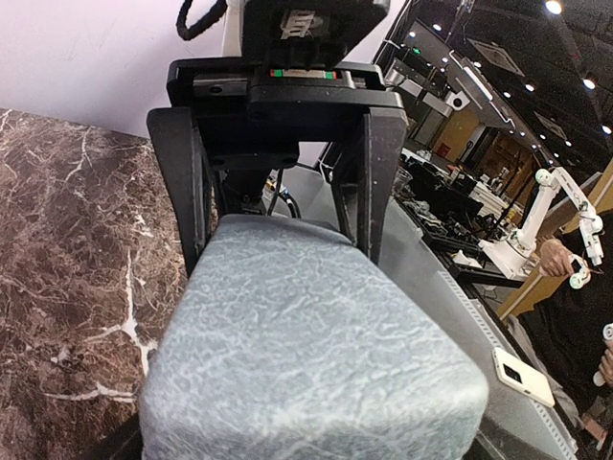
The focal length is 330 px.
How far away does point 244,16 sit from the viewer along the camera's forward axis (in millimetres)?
68

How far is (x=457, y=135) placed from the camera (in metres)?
4.429

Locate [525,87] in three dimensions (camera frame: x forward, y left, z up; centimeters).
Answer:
(394.2, -354.2, 223.8)

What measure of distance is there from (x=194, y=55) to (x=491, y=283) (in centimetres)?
86.9

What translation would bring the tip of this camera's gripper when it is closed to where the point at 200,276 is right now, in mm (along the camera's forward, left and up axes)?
(0, 31, 41)

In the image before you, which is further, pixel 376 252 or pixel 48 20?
pixel 48 20

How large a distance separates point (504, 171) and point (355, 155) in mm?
5530

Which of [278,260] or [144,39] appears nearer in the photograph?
[278,260]

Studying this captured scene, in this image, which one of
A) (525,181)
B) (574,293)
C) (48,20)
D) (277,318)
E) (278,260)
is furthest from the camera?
(525,181)

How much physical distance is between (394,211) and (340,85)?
2.358 ft

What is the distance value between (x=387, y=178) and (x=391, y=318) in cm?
7.6

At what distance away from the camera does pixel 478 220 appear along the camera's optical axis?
3.465m

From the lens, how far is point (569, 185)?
2.390 ft

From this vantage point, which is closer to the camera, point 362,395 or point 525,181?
point 362,395

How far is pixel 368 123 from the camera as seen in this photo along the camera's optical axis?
131 millimetres

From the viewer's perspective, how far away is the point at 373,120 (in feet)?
0.430

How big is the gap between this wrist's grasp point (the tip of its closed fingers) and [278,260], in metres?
0.049

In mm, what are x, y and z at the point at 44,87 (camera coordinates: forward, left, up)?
(463, 492, 278)

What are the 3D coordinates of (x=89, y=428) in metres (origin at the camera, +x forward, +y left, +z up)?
(0.169, 0.146, -0.138)

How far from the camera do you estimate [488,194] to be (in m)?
3.997

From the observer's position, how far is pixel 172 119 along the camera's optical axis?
0.120m

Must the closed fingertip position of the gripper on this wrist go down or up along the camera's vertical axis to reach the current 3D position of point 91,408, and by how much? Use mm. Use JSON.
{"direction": "down", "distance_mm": 75}

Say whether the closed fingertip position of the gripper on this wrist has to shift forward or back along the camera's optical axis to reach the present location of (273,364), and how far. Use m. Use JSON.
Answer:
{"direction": "back", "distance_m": 0.036}

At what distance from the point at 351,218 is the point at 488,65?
19.505 ft

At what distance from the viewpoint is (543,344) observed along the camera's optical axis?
670mm

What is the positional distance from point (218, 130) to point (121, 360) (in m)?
0.200

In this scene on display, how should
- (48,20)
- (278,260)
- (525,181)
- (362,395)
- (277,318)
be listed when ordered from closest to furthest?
1. (362,395)
2. (277,318)
3. (278,260)
4. (48,20)
5. (525,181)
